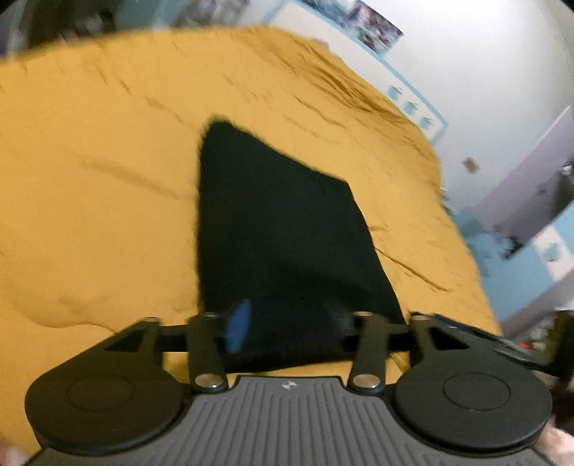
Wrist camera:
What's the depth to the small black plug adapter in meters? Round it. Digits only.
small black plug adapter not visible

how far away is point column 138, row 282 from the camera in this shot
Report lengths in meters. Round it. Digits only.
0.17

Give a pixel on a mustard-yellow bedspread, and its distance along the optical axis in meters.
column 100, row 201, 0.19 m

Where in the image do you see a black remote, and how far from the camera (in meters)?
not in view

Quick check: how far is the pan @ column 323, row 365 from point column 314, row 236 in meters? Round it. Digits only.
pan not found

